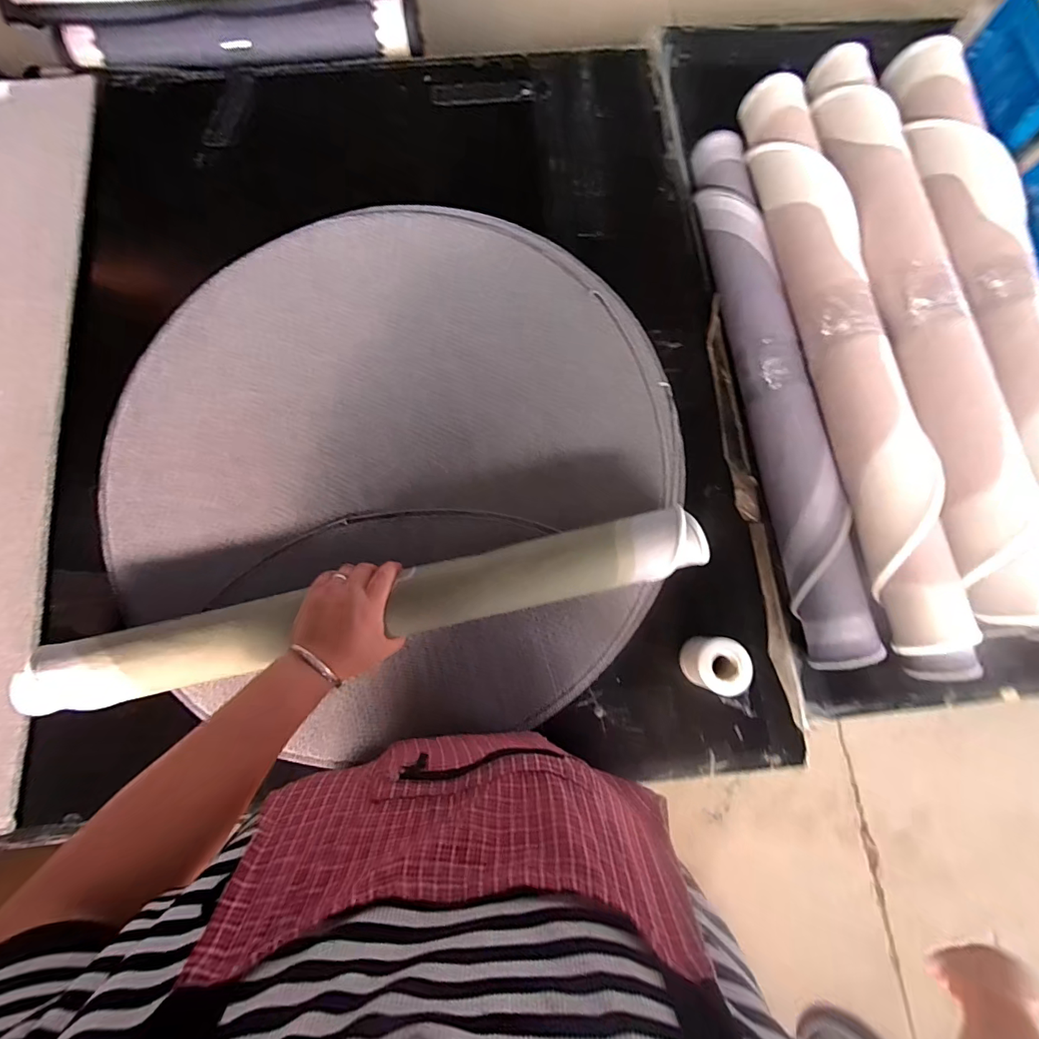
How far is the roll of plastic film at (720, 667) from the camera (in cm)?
53.9
